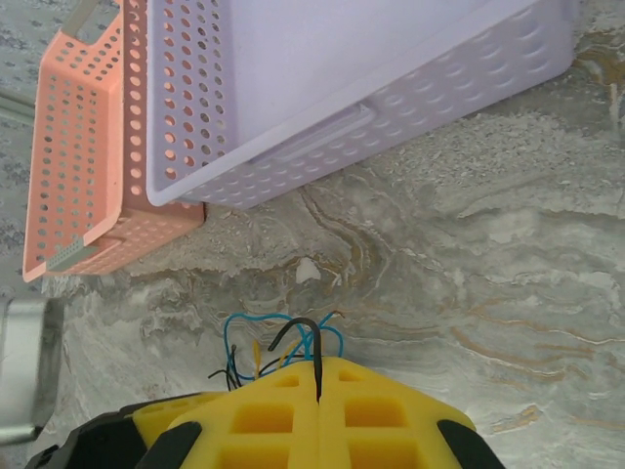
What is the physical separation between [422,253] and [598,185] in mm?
88

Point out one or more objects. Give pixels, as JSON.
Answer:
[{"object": "black cable", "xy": [317, 358]}]

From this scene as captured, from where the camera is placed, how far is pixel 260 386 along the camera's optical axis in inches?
3.03

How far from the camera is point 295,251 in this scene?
278 millimetres

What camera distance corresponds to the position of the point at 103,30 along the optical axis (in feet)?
1.47

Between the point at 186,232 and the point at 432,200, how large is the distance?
23.4 cm

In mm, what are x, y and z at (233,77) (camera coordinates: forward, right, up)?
(346, -73, 143)

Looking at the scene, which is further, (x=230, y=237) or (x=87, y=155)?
(x=87, y=155)

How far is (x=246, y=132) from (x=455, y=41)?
22.0 cm

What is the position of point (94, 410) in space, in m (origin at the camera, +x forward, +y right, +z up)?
(0.426, -0.248, -0.198)

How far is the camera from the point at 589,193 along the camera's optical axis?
17.3cm

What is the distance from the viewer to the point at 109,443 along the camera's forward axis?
0.544ft

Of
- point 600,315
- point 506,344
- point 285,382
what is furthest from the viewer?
point 506,344

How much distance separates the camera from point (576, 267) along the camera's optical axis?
0.17 m

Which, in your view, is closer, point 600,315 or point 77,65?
point 600,315

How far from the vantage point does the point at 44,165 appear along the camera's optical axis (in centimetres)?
43.8

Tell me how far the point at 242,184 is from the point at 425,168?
119 millimetres

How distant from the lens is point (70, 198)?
448 millimetres
